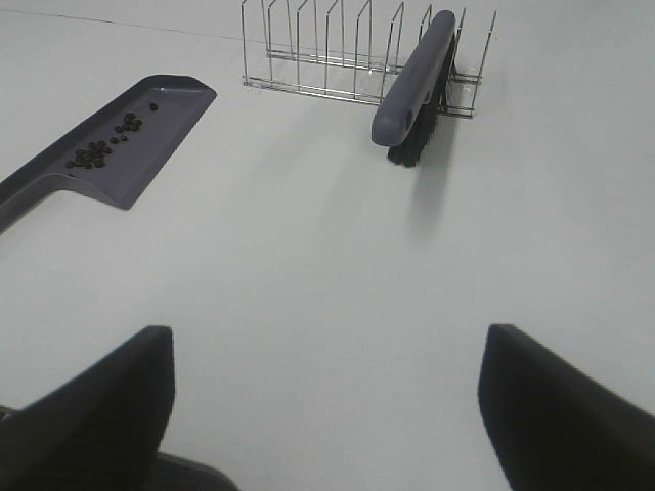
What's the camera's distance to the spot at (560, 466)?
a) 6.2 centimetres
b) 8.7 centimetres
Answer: b)
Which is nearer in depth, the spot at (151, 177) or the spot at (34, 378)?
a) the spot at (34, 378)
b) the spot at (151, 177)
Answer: a)
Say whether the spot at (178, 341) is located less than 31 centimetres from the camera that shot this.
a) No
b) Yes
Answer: a)
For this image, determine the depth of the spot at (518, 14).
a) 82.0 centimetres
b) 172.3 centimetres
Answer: a)
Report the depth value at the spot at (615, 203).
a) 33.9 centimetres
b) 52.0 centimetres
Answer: b)
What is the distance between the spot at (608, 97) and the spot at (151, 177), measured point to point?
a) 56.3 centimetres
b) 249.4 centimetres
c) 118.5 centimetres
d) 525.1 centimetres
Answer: a)
